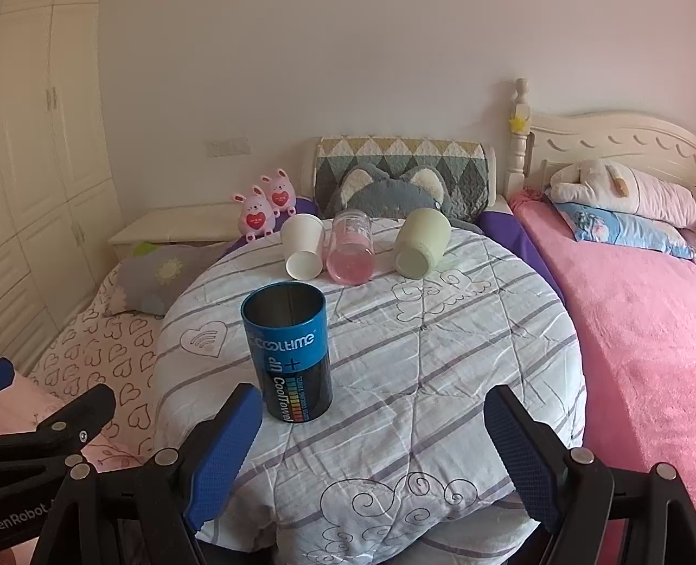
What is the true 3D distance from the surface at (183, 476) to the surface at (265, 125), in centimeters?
161.7 cm
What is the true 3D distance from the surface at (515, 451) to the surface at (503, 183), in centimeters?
144.4 cm
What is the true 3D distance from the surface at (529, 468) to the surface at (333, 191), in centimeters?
127.5 cm
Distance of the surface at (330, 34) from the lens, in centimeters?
115.3 cm
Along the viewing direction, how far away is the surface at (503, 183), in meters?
1.293 m
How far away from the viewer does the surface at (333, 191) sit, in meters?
1.276 m
